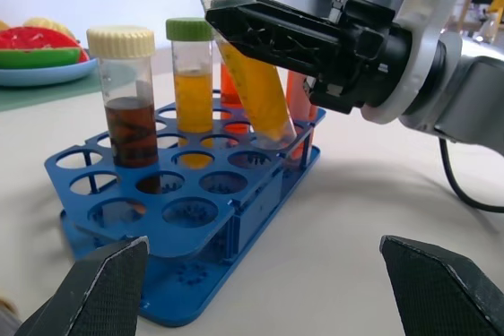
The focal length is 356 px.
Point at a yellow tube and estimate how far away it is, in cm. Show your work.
Pixel: (256, 85)
Opposite edges: (237, 92), (278, 75)
Apparent size = √((278 − 237)² + (92 − 75)²) = 44 px
Physical size ≈ 2.8 cm
Depth = focal length × physical size ÷ apparent size = 356 × 2.8 ÷ 44 = 22.7 cm
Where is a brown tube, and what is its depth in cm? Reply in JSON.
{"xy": [130, 102], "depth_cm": 19.4}
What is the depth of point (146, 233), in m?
0.161
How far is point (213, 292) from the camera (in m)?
0.189
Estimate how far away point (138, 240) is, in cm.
9.3
